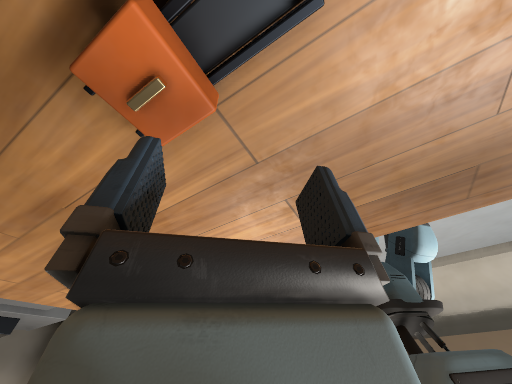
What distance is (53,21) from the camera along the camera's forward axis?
185mm

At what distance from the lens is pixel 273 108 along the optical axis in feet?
0.840

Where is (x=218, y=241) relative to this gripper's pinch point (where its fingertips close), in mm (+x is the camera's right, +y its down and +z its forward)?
(-2, 28, -65)

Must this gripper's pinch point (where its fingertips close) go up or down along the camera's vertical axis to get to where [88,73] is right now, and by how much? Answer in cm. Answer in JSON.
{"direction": "up", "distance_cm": 8.4}

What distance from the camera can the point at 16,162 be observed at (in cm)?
29.6

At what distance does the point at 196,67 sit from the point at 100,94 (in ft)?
0.282

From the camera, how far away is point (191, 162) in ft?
1.027

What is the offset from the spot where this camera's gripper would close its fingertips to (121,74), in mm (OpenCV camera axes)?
(-98, -84, 28)

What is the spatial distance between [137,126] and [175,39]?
0.278 feet

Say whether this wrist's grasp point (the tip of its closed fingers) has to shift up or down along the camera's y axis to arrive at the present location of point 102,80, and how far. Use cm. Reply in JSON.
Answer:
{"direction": "up", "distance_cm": 8.1}

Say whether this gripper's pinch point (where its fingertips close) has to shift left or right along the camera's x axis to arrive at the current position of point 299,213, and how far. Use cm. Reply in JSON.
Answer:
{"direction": "right", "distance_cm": 4.3}

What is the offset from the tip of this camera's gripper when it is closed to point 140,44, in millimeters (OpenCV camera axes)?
(-75, -98, 15)

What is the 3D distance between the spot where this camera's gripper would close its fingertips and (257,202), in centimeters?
26.6

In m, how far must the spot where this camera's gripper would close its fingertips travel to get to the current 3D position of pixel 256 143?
0.175

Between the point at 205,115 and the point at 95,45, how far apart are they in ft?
0.293

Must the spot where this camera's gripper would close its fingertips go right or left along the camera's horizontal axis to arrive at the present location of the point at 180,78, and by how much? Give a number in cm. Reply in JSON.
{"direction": "left", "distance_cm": 5.2}

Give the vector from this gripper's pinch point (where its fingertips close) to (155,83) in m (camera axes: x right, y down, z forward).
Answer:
(-0.070, -0.076, 0.027)

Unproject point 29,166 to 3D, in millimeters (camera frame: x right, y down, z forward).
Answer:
(-351, -40, 303)

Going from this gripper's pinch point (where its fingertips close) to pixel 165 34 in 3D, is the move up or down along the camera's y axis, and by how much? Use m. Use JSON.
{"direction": "up", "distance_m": 0.110}

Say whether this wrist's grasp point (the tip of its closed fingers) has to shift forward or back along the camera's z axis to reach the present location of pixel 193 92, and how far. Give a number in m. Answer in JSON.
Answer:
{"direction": "forward", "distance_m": 0.041}
